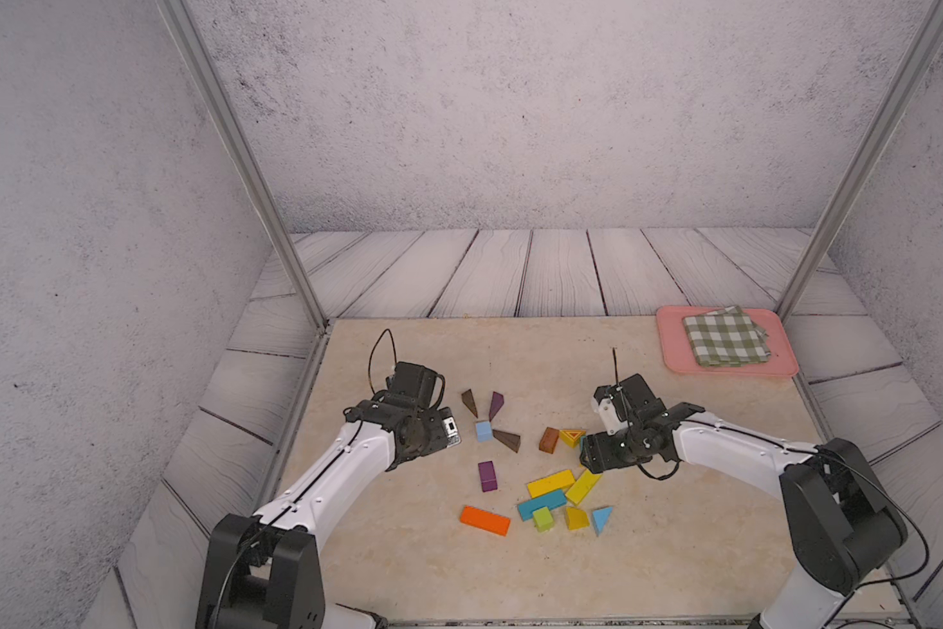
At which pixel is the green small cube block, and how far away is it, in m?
(543, 517), 0.884 m
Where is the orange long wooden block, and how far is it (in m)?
(471, 516), 0.913 m
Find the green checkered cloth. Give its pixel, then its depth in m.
(723, 336), 1.180 m
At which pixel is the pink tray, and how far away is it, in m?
(674, 337), 1.198 m
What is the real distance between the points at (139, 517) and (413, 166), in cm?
74.2
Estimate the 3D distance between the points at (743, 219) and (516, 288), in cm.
53.5
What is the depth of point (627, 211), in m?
1.052
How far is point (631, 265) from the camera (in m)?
1.156
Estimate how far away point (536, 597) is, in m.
0.813
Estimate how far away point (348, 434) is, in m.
0.579
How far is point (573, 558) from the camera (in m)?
0.857
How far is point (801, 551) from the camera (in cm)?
50.3
